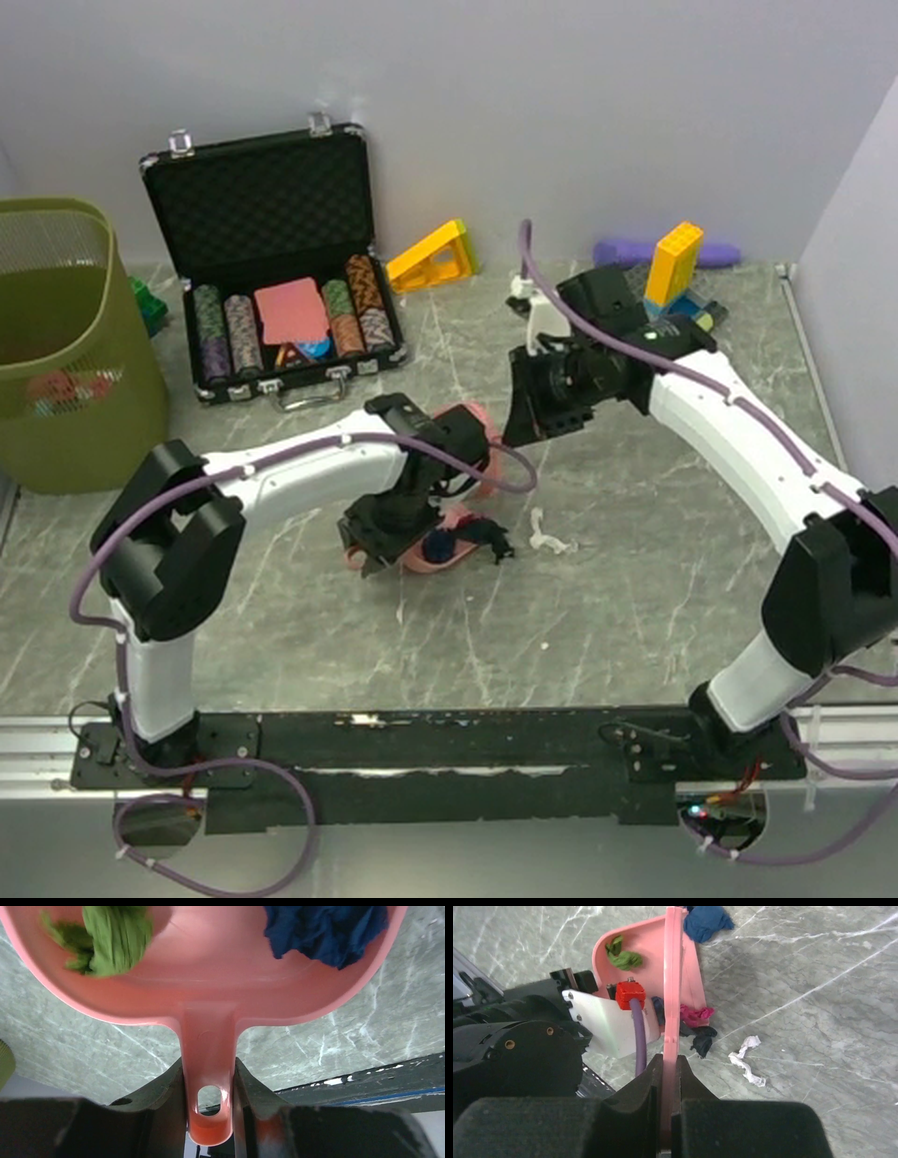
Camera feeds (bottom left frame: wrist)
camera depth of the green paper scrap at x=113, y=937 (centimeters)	8.6
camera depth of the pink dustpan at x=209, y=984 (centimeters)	12.0
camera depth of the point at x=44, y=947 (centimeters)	8.7
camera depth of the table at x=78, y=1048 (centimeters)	29.1
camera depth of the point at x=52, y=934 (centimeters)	8.9
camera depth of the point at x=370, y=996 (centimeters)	15.4
